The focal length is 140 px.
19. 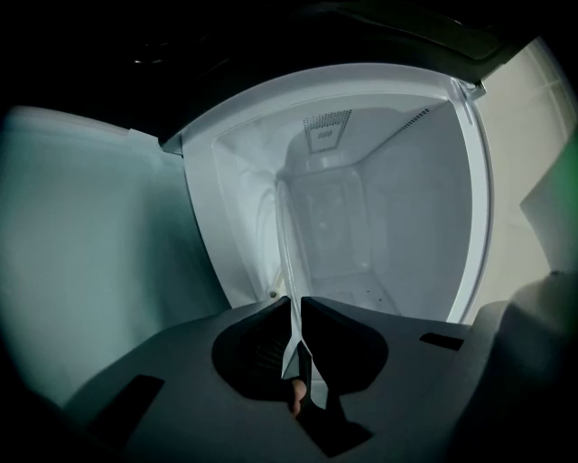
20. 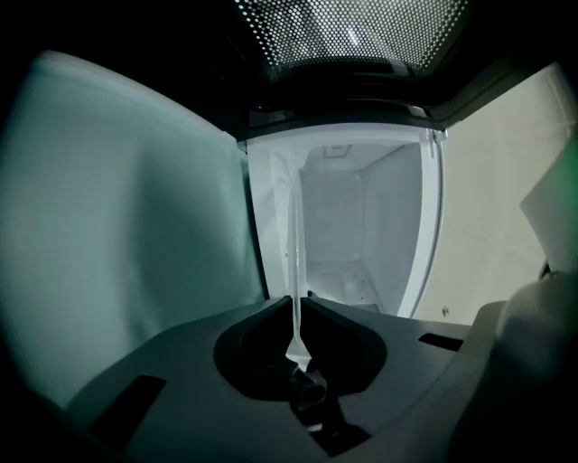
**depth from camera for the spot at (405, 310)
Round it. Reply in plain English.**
Maybe 6 inches.

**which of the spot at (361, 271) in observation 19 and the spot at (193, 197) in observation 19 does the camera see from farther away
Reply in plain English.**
The spot at (361, 271) in observation 19 lies farther out.

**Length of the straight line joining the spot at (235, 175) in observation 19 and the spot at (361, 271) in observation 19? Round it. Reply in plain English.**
My estimate is 14 inches.

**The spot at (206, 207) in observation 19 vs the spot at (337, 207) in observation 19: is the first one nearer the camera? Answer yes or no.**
yes

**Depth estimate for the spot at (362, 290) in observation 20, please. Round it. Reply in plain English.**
About 11 inches.

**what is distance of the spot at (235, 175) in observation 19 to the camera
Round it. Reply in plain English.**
Somewhere near 4 inches.

